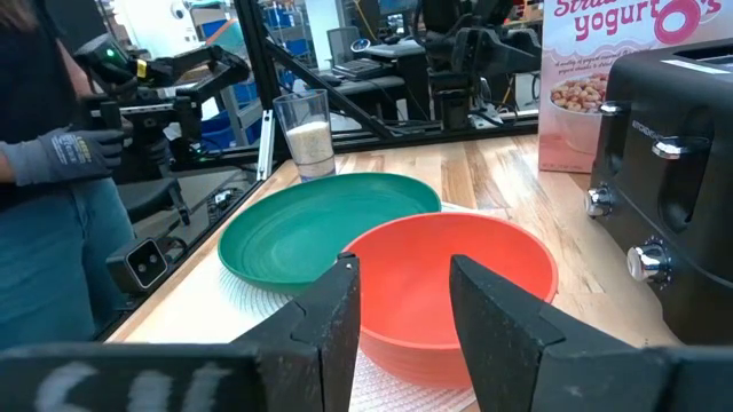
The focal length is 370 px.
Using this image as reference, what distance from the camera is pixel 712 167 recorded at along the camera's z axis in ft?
0.710

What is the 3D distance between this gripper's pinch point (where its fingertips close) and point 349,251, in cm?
18.6

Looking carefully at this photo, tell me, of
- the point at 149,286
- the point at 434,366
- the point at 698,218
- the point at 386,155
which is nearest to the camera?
the point at 434,366

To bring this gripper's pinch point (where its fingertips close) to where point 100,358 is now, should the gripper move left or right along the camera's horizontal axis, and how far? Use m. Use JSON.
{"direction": "left", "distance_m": 0.036}

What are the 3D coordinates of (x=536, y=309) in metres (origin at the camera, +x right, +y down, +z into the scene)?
(0.032, 0.019, 0.070)

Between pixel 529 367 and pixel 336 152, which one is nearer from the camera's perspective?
pixel 529 367

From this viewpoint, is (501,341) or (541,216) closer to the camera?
(501,341)

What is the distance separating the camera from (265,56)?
0.725 metres

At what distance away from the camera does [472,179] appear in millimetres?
567

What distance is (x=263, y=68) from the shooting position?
73.2 cm

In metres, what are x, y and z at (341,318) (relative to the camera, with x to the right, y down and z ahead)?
(-0.005, 0.022, 0.075)

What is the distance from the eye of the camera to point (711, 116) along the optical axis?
0.732 feet

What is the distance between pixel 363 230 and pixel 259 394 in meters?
0.425

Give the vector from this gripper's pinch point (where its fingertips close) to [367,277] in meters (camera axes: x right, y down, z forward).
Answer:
(-0.012, 0.037, 0.191)

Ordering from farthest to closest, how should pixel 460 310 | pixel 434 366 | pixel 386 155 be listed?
pixel 386 155 > pixel 434 366 > pixel 460 310

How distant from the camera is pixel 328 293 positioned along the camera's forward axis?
79 millimetres

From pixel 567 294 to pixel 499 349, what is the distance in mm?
287

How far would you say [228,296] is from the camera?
38.9 cm

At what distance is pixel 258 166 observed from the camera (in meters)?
0.726

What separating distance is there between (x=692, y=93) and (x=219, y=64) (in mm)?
856

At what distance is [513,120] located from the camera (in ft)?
2.445

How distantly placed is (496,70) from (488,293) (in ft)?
1.636

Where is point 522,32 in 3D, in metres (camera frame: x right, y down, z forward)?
(0.234, -0.267, 0.557)

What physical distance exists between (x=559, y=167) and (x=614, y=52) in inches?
6.40

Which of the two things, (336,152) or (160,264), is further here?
(336,152)

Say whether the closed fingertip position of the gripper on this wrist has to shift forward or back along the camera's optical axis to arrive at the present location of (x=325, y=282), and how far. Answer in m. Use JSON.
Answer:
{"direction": "back", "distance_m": 0.024}

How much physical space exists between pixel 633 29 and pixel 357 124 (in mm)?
488
